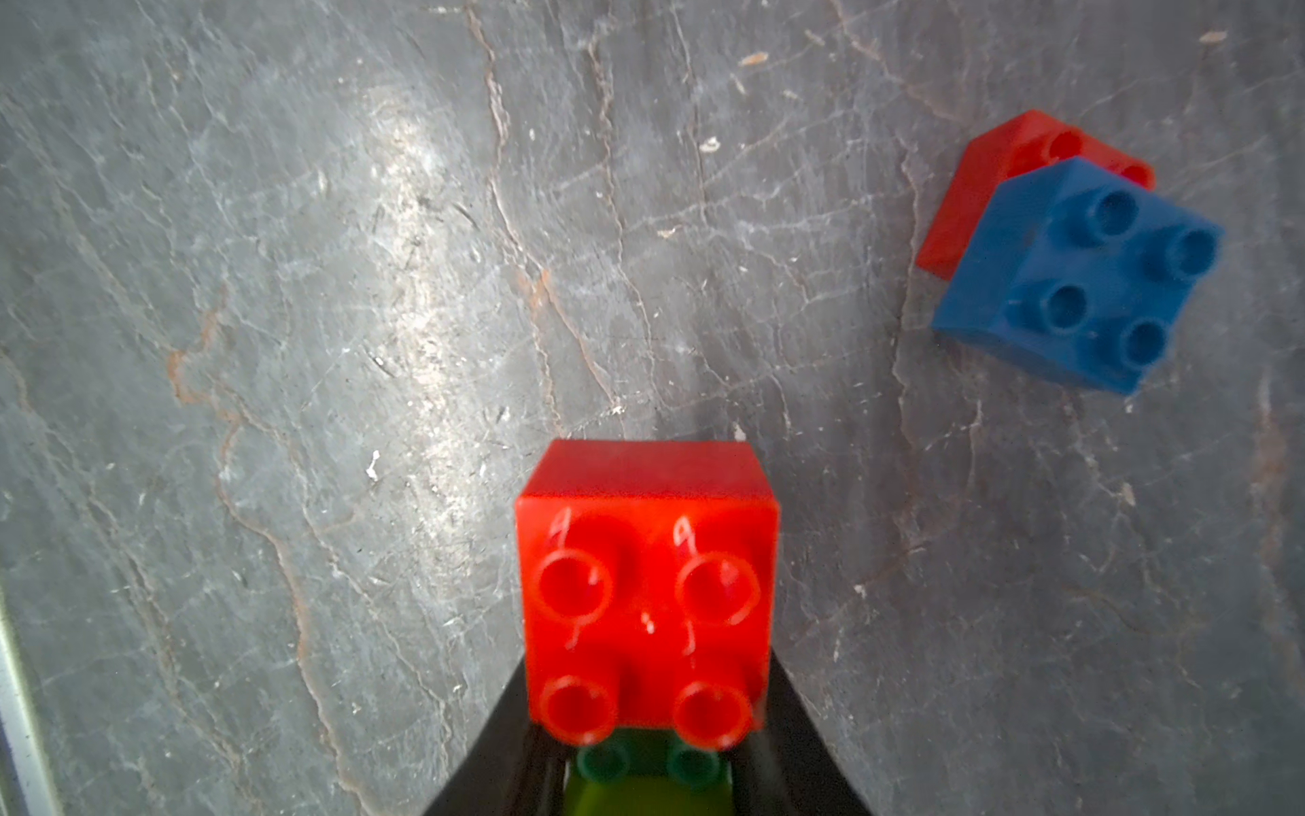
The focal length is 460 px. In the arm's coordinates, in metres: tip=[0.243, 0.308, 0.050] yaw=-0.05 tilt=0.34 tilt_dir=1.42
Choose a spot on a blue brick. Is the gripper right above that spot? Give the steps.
Blue brick: at (1085, 262)
Spot straight below the gripper: (645, 658)
Error right in the image ≈ 0.081 m
Error up in the image ≈ 0.075 m
Image right, in the arm's axes = (cos(yaw), sin(yaw)) = (cos(-0.05), sin(-0.05)) = (0.999, -0.050)
Image up, in the arm's axes = (-sin(yaw), cos(yaw)) = (0.050, 0.999)
Move = error right × image right + error up × image up = 0.081 × (0.999, -0.050) + 0.075 × (0.050, 0.999) = (0.085, 0.071) m
Goal = tip + move = (0.243, 0.308) + (0.085, 0.071) = (0.328, 0.379) m
Length of the move = √(0.085² + 0.071²) = 0.111 m
Lined up (within 0.02 m)? 0.111 ≥ 0.02, so no
